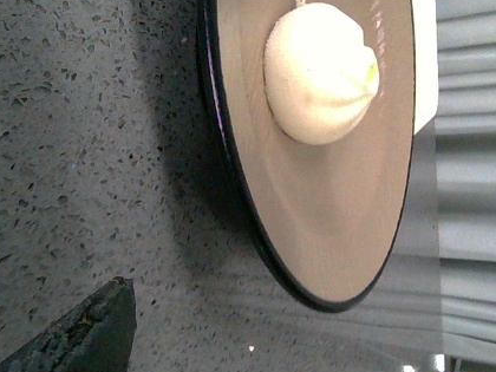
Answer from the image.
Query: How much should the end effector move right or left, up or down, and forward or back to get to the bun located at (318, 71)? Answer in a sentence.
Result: Shift 6 mm to the right, 20 mm up and 96 mm forward.
